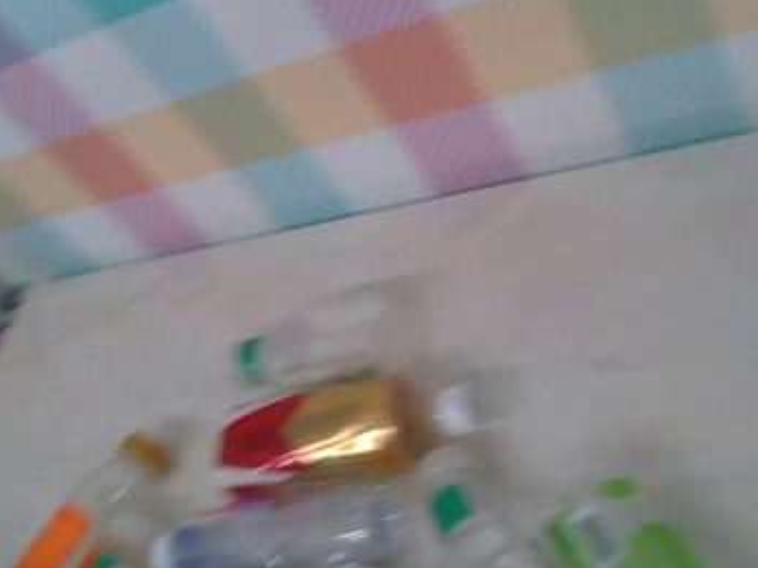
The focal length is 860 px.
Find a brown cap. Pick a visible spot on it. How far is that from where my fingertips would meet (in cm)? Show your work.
Where the fingertips would meet: at (383, 532), depth ~ 9.3 cm
Brown cap: at (149, 451), depth ~ 67.9 cm
Ahead = object depth - fingertip depth = 67.9 - 9.3 = 58.6 cm
Right of the fingertips ~ -17.6 cm
Down from the fingertips ~ 15.7 cm
Straight-line distance = sqrt(ahead**2 + right**2 + down**2) = sqrt(58.6**2 + (-17.6)**2 + 15.7**2) = 63.2 cm
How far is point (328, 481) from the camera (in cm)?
55.5
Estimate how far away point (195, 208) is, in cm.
86.1
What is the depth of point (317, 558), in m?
0.541
